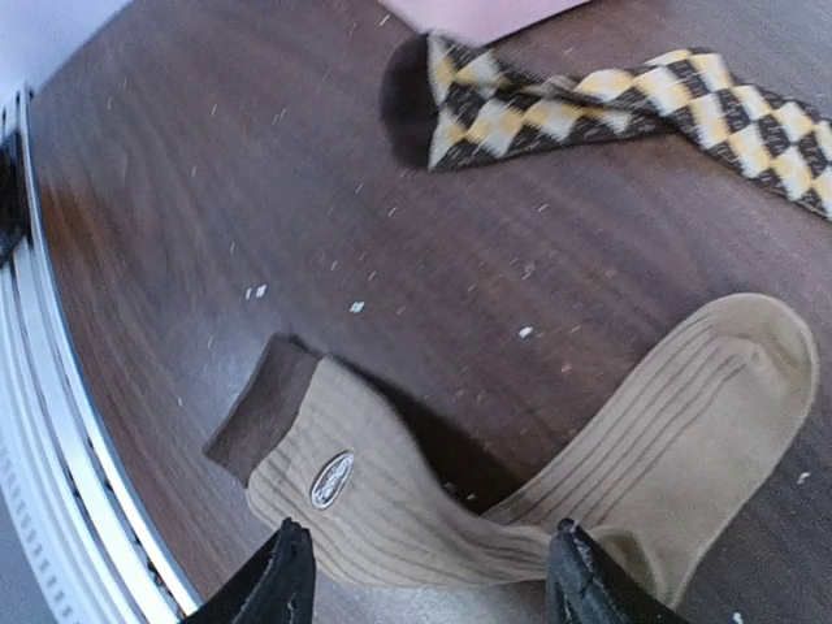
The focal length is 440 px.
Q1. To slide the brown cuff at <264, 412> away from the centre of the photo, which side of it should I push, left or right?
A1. right

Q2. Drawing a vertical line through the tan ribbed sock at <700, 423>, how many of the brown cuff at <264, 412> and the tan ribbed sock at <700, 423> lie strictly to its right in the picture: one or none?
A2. none

